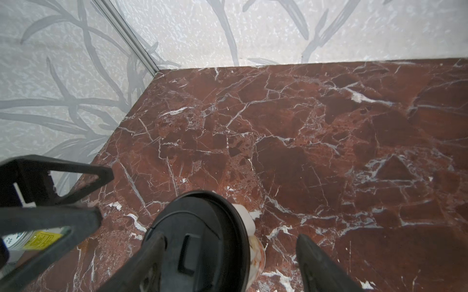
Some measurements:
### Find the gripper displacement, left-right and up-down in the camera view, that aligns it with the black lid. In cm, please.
Left 1.5 cm, down 2.1 cm.

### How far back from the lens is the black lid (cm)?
About 11.0 cm.

